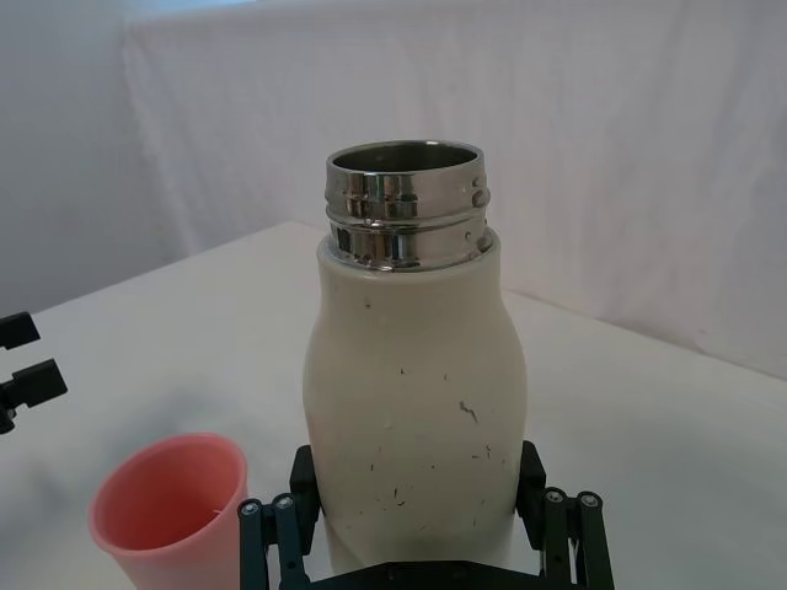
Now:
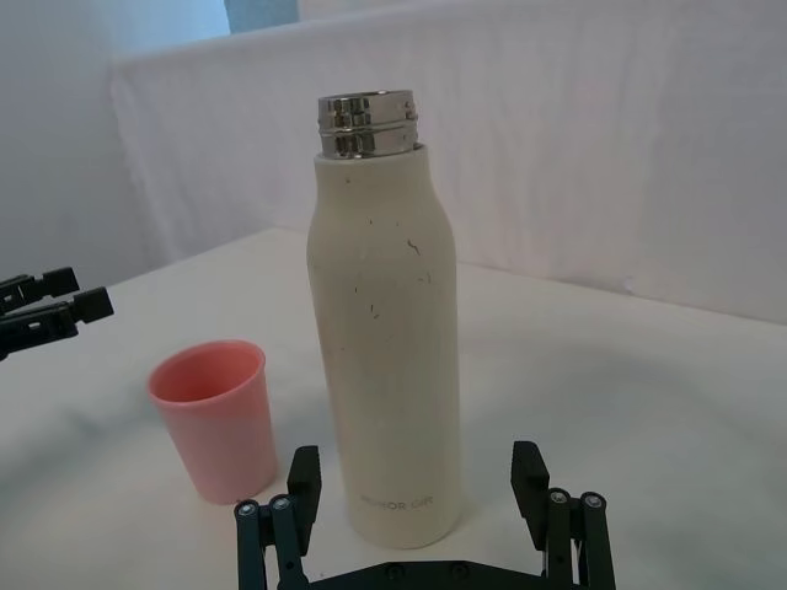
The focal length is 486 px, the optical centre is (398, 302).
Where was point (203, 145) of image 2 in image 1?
[219, 125]
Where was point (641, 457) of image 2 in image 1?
out of view
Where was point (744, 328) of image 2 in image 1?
out of view
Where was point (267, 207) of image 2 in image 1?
[285, 198]
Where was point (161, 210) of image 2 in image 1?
[175, 190]
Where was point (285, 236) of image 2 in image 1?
[304, 232]
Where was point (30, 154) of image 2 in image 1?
[34, 126]
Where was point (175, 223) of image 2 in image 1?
[189, 204]
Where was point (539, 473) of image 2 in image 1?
on the gripper
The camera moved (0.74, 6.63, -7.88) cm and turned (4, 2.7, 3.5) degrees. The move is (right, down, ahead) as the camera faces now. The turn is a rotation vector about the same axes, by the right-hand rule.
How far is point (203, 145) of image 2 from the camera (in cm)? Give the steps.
Same point in image 1: (219, 125)
Lens distortion: small
Corrected for the turn = (219, 125) rotated by (-4, -2.7, -3.5) degrees = (187, 171)
Parallax in y = 171 - 145 = 26 px
Pixels from centre = 171 - 302 = -131 px
Depth = (focal length * move down - pixels from centre * move ahead) / parallax = (486 * 6.63 - (-131) * (-7.88)) / 26 = (3222.18 - 1032.28) / 26 = 2189.9 / 26 = 84.2 cm
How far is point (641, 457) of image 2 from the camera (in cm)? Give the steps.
Same point in image 1: out of view, so can't triangulate
Depth by eye ≈ 30.6 cm
